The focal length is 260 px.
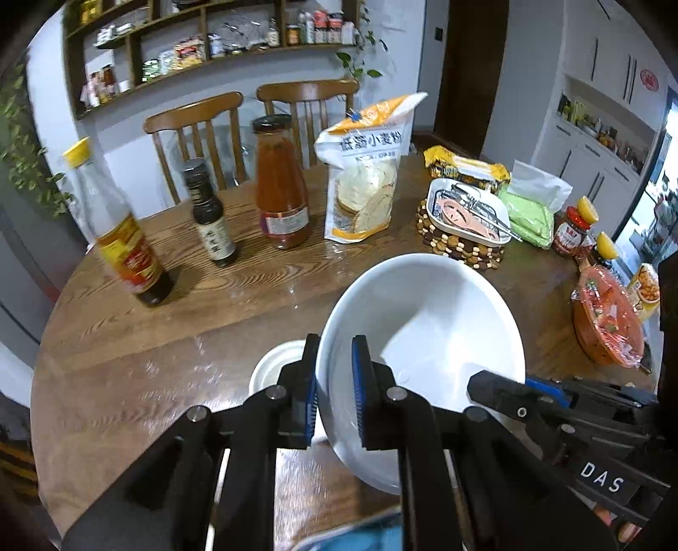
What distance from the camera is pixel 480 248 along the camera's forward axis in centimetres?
34.9

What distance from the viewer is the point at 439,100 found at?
2655mm

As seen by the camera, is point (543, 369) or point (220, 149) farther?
point (220, 149)

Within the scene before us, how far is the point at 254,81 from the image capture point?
0.898m

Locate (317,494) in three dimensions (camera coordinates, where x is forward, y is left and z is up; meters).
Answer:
(0.176, 0.021, -0.200)

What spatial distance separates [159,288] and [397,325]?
31.9 cm

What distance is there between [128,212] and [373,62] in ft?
4.485

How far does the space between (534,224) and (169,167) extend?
133.7 cm

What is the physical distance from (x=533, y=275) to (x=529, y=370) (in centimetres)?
18.3

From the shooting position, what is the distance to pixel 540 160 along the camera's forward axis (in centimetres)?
177.6

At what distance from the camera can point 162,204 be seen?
113.5 cm

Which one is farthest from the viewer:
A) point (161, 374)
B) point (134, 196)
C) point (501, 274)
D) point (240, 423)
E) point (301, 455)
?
point (134, 196)

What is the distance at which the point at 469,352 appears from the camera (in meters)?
0.137

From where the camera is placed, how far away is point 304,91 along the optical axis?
862mm

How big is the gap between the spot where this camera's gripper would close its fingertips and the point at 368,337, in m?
0.019

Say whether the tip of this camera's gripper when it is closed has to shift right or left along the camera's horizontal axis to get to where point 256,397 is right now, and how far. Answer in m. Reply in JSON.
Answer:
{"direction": "left", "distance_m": 0.027}

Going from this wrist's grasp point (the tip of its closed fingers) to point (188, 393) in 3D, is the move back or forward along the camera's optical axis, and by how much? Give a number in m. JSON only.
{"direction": "forward", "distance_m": 0.101}

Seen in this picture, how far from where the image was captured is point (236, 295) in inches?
12.64

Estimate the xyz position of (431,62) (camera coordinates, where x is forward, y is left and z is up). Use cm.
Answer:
(220.2, -110.1, 260.7)

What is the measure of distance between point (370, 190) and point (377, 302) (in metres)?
0.228

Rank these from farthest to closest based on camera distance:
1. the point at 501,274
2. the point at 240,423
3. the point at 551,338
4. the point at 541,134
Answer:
the point at 541,134 → the point at 501,274 → the point at 551,338 → the point at 240,423

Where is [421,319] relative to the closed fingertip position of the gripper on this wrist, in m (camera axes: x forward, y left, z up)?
(0.019, -0.049, 0.010)

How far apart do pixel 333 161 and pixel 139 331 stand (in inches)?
13.54

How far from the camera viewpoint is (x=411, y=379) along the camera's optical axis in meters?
0.140

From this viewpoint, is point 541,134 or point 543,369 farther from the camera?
point 541,134

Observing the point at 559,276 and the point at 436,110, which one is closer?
the point at 559,276

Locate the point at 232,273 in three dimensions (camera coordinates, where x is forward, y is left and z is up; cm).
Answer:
(34.5, 15.1, 0.5)
